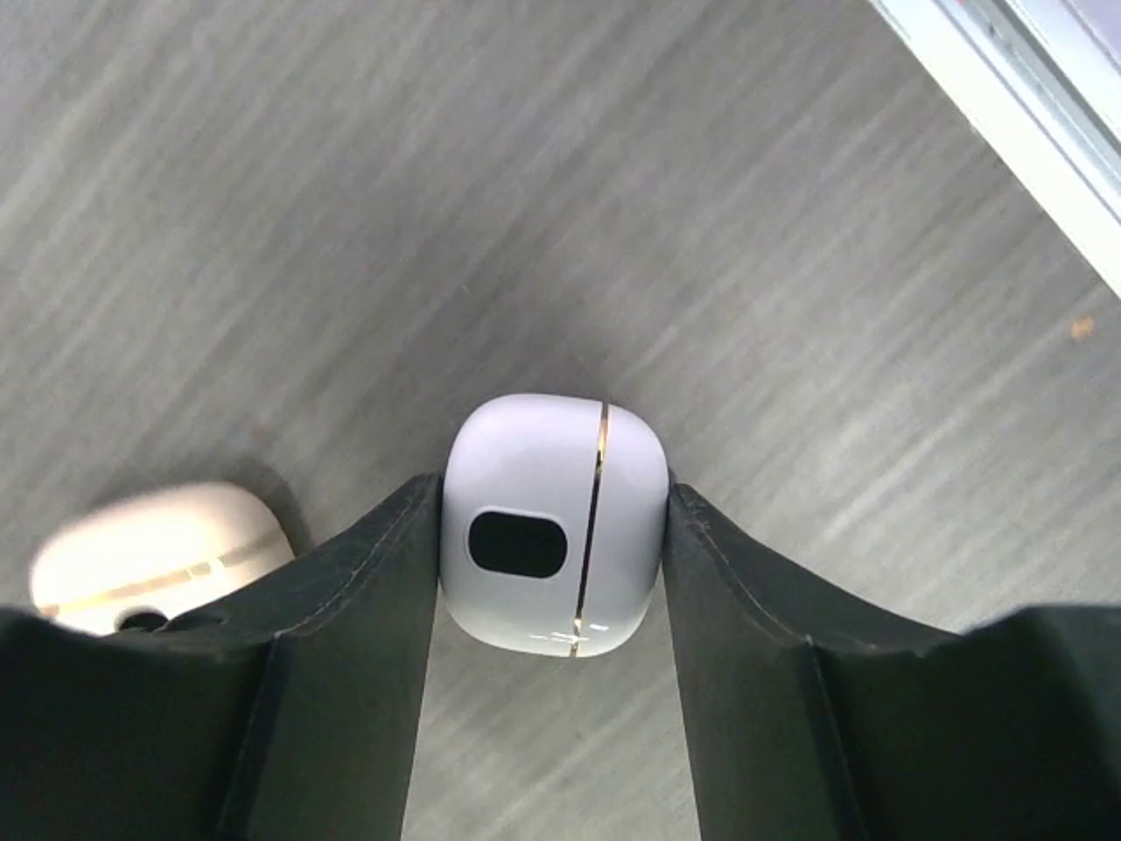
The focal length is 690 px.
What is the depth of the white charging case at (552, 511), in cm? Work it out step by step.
True size ~ 4.9 cm
Endpoints: (536, 652), (566, 398)
Apparent size = sqrt((566 - 536)**2 + (652 - 398)**2) = 256 px
Depth = focal length * true size / apparent size = 690 * 4.9 / 256 = 13.2 cm
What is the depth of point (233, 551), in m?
0.14
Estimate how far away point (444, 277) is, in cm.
14.3
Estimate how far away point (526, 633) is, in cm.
13.0
